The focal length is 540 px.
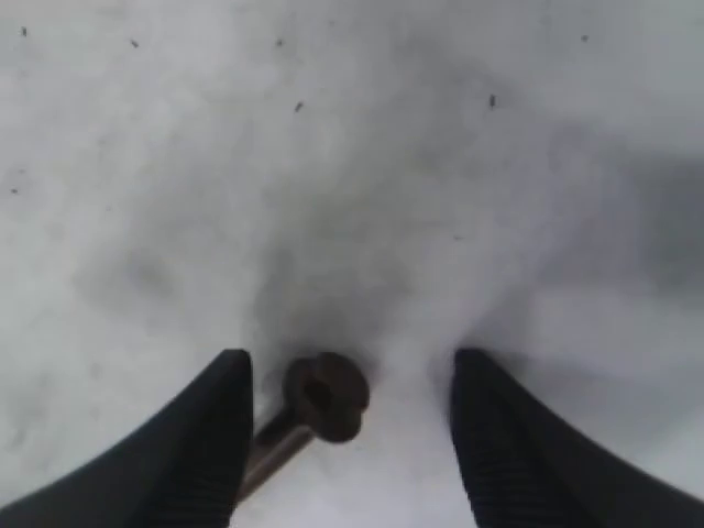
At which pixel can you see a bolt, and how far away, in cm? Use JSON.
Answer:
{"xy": [318, 400], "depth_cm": 11.7}

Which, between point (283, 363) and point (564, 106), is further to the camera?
point (283, 363)

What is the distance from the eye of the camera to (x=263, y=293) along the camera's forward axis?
0.121m

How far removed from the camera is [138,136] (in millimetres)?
118

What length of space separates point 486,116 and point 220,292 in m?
0.069

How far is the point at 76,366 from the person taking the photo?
13.5 cm

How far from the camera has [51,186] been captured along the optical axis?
0.124 meters

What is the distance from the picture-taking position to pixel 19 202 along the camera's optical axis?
126mm

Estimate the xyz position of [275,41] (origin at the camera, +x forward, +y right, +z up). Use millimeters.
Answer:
(108, -15, 39)

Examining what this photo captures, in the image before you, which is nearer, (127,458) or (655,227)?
(127,458)

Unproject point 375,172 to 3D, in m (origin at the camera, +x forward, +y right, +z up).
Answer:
(0.111, 0.005, 0.014)

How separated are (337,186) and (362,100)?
18 mm

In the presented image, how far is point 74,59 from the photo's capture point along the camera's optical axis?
0.116 meters

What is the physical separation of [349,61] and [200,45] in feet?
0.101

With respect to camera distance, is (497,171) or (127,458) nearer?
(127,458)

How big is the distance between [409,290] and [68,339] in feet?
0.278

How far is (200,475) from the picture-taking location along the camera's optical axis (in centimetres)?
8.4

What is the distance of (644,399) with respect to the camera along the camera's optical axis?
0.370 ft
